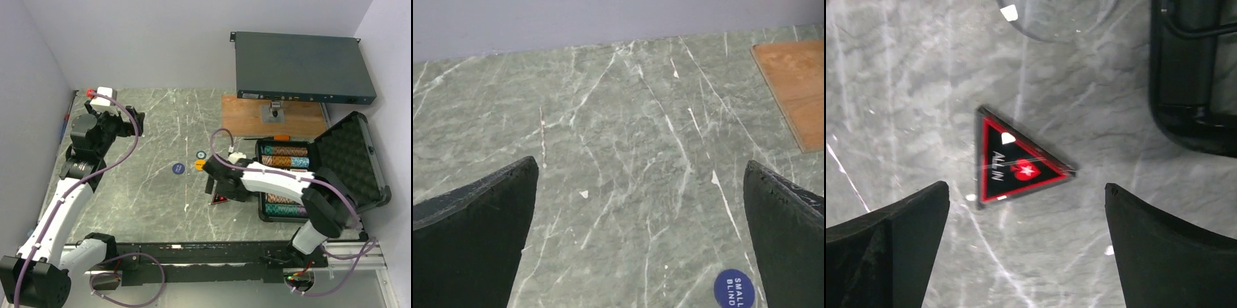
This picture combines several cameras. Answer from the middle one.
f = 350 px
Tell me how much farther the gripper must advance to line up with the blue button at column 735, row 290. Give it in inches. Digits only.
1.0
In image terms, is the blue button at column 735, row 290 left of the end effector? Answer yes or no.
no
